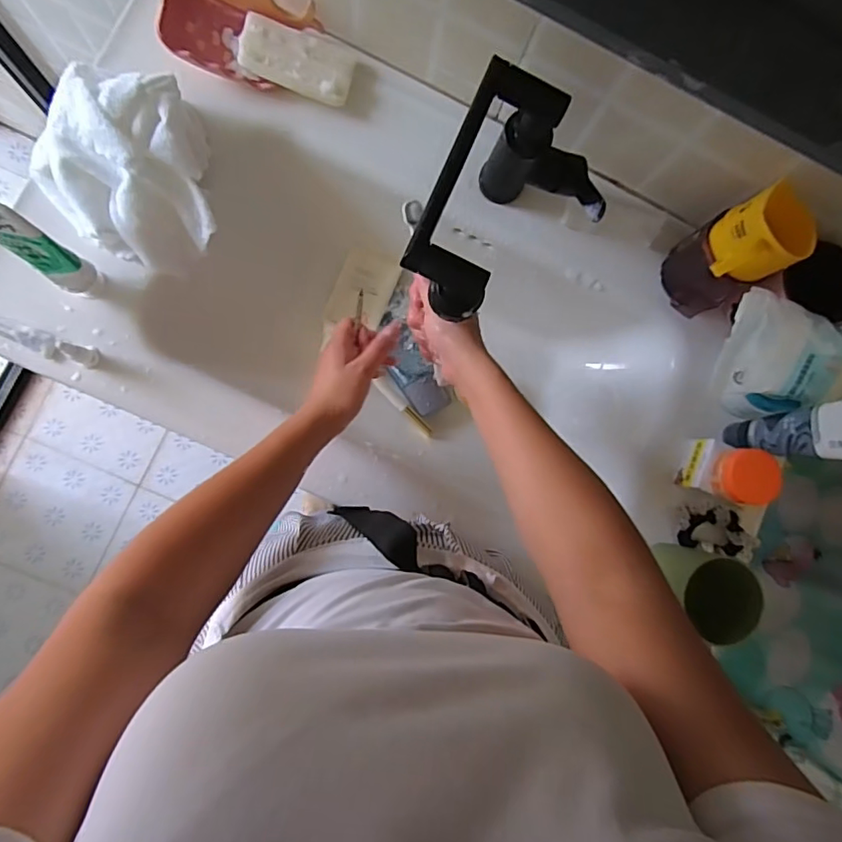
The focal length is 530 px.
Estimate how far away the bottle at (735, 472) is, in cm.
58.8
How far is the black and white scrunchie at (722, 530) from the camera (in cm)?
61.6
